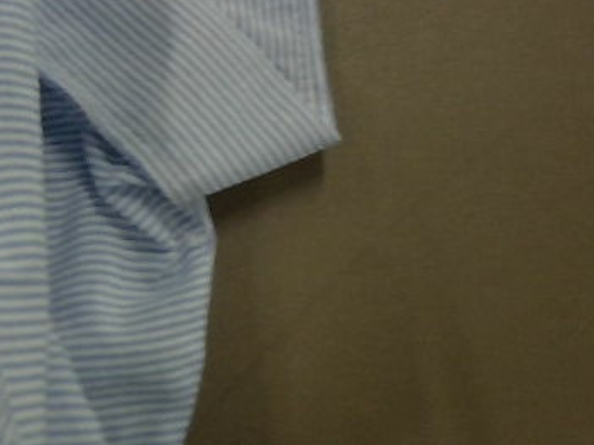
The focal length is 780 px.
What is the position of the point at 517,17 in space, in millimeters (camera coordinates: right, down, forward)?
(65, -61, 237)

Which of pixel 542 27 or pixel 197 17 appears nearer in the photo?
pixel 197 17

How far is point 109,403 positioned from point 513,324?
0.11 metres

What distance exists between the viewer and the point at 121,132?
0.631 feet

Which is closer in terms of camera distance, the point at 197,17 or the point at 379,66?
the point at 197,17

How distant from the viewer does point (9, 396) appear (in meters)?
0.15

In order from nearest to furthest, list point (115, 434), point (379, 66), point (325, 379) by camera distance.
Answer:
point (115, 434), point (325, 379), point (379, 66)

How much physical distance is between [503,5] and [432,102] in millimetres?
40

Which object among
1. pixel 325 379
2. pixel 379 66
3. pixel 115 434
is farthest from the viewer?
pixel 379 66

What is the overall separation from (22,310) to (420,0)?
0.480 feet

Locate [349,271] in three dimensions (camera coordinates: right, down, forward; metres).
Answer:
(0.014, 0.013, 0.209)

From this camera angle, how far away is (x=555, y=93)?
23.2cm

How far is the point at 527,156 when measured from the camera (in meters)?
0.23

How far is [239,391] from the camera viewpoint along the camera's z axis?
0.20 meters

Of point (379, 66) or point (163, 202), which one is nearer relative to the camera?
point (163, 202)

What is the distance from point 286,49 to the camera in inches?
8.54

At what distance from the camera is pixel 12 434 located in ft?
0.50

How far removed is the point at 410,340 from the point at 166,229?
0.228 feet

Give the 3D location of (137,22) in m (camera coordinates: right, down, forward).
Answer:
(-0.042, -0.053, 0.202)

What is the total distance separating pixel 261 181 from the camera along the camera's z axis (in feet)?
0.69

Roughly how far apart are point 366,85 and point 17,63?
0.10 metres

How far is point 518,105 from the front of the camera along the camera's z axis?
0.23 metres

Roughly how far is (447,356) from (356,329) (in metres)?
0.03
